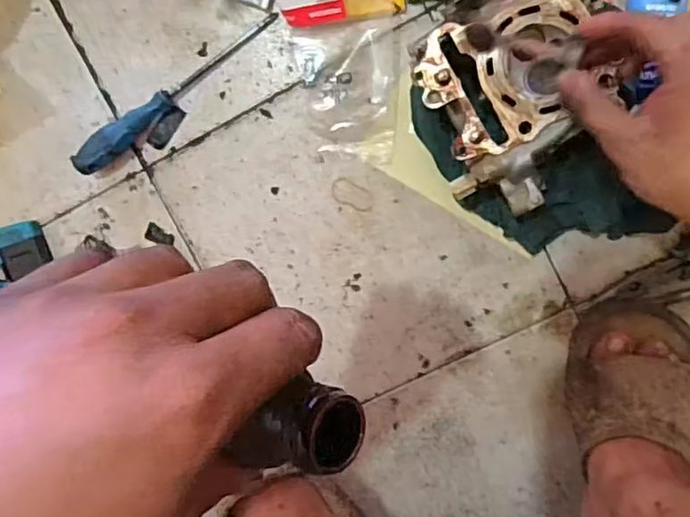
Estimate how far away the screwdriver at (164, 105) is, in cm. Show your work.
Opposite edges: (70, 157), (279, 16)
Real span across the view ~ 22.8 cm
Span in pixels = sqrt((279 - 70)**2 + (157 - 16)**2) = 252 px
Focal length ~ 590 px
Depth = focal length * real span / span in pixels = 590 * 22.8 / 252 = 53.4 cm
